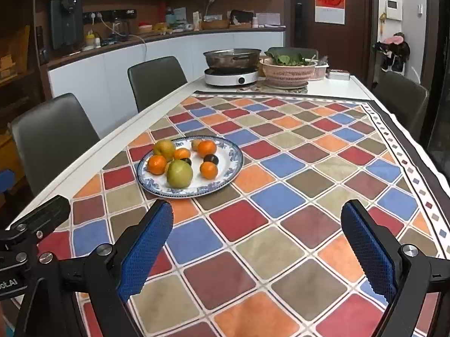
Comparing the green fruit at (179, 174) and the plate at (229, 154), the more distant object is the plate.
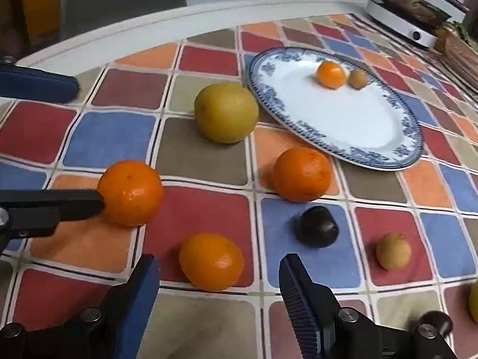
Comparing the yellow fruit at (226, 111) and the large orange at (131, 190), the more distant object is the yellow fruit.
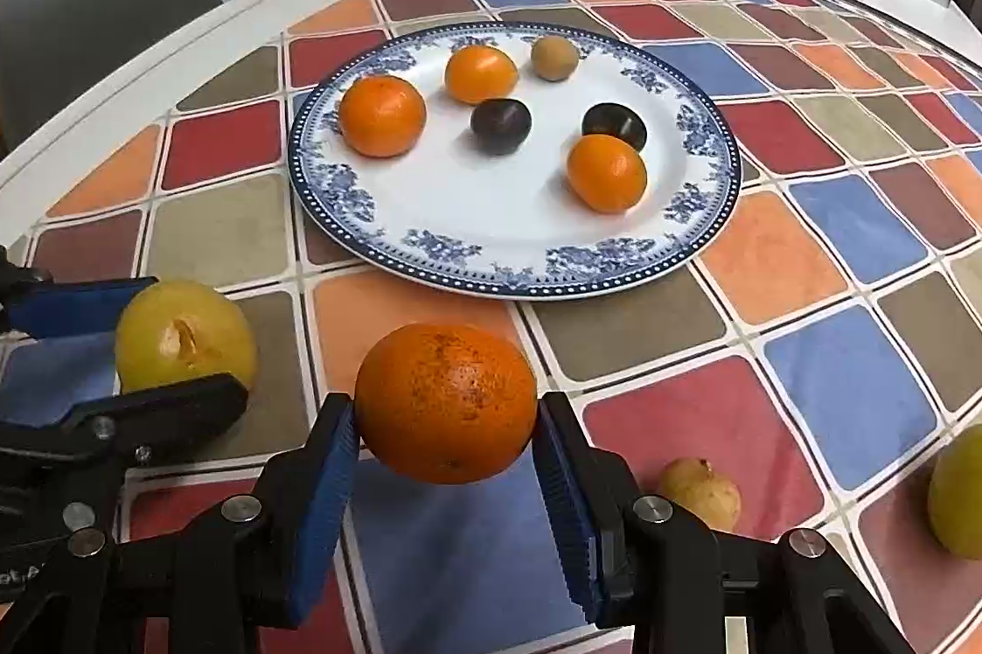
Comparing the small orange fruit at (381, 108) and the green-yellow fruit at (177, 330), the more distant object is the small orange fruit.
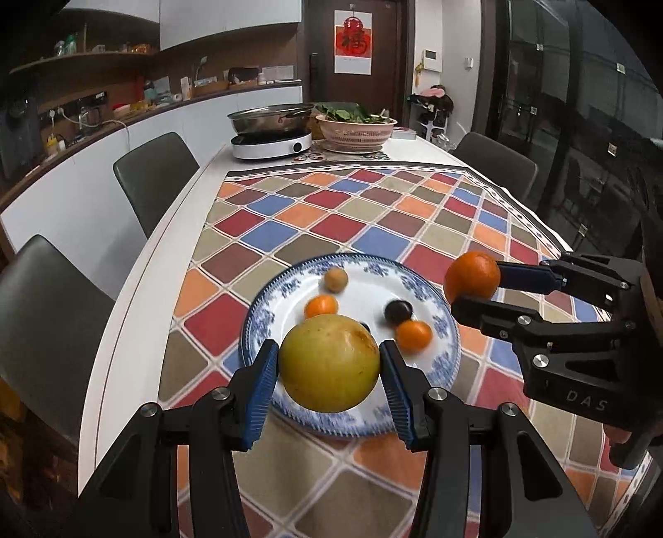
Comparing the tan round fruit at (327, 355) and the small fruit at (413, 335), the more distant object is the small fruit.
